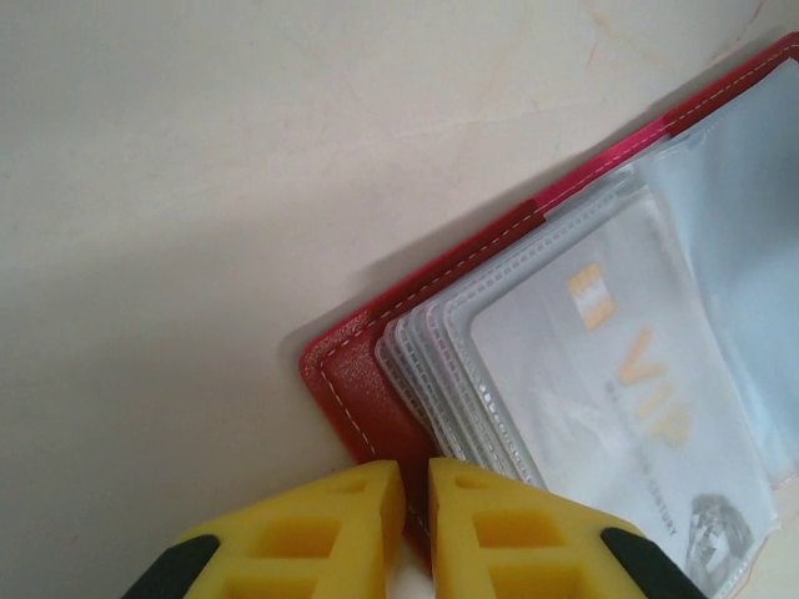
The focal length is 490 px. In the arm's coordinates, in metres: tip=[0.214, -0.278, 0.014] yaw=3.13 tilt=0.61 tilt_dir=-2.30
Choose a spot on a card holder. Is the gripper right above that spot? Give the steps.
Card holder: at (361, 394)
Spot straight below the gripper: (408, 481)
Gap right in the image ≈ -0.009 m
Gap up in the image ≈ 0.018 m
Image right, in the arm's axes = (cos(yaw), sin(yaw)) = (cos(3.13), sin(3.13)) = (-1.000, 0.012)
Image up, in the arm's axes = (-sin(yaw), cos(yaw)) = (-0.012, -1.000)
Move = gap right · image right + gap up · image up = -0.009 · (-1.000, 0.012) + 0.018 · (-0.012, -1.000) = (0.009, -0.018) m
New position = tip + move = (0.214, -0.278) + (0.009, -0.018) = (0.223, -0.296) m
Distance to move = √(0.009² + (-0.018)²) = 0.02012 m
Lined up (within 0.02 m)? 0.02012 ≥ 0.02, so no
